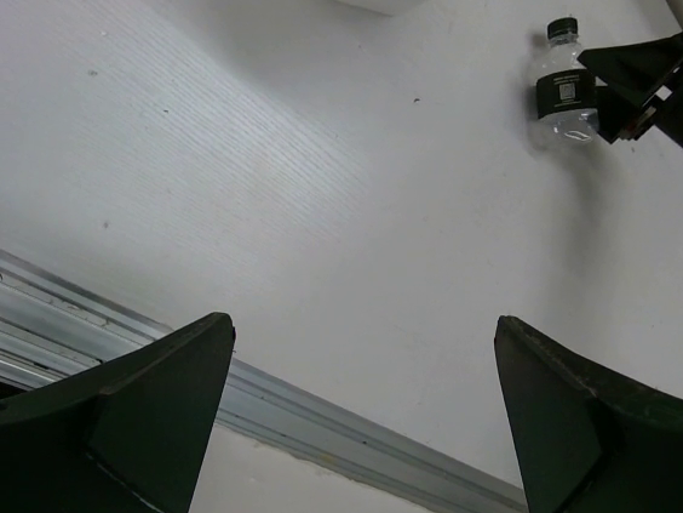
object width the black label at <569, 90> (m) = 0.042
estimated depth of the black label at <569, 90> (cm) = 50.6
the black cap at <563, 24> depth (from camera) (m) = 0.514
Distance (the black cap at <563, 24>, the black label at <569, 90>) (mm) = 76
